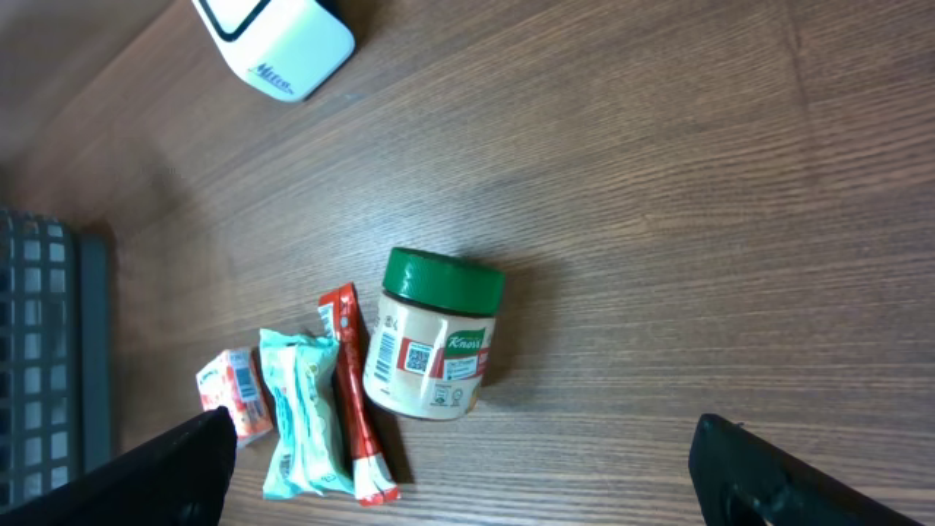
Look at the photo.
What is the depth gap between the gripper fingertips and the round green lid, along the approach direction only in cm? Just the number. 14.1
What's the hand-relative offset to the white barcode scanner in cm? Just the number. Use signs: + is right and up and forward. [-13.2, 7.5, 30.3]
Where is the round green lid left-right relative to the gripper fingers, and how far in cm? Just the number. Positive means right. -0.8
